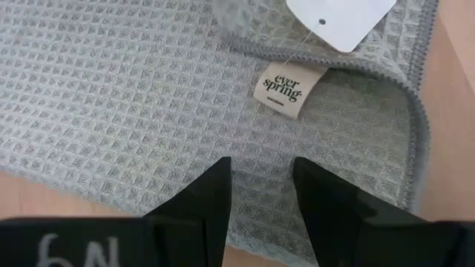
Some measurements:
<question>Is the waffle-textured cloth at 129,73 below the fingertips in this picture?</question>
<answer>No</answer>
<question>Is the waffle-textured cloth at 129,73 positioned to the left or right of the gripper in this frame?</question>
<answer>Left</answer>
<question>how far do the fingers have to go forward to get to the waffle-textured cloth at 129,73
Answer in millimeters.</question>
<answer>36 mm</answer>
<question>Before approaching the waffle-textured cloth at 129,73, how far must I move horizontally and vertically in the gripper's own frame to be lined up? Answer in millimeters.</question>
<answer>68 mm to the left; 41 mm up</answer>
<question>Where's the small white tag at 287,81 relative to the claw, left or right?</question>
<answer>Right</answer>
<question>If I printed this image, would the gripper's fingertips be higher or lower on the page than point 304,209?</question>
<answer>Higher</answer>
